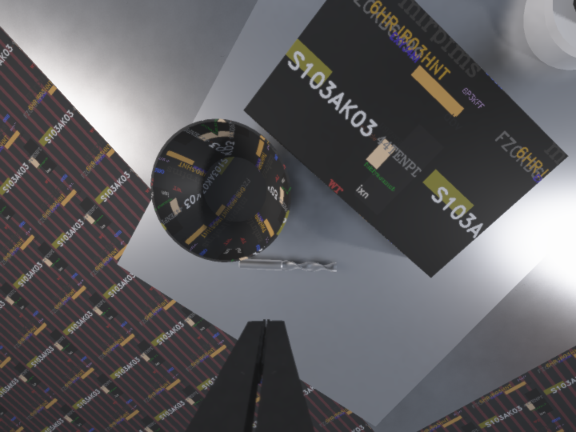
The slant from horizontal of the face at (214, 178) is 0°.
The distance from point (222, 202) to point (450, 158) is 19.6 centimeters.
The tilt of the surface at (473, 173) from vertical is 90°.
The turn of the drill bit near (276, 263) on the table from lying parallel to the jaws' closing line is 2°.
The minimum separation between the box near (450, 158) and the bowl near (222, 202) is 0.5 centimeters.
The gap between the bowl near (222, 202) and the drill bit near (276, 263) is 3.0 centimeters.
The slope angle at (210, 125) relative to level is 67°.
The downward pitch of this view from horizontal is 78°.
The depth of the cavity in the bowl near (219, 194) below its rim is 4.1 centimeters.
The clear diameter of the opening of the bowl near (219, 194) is 11.1 centimeters.
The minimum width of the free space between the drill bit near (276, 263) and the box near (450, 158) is 5.1 centimeters.
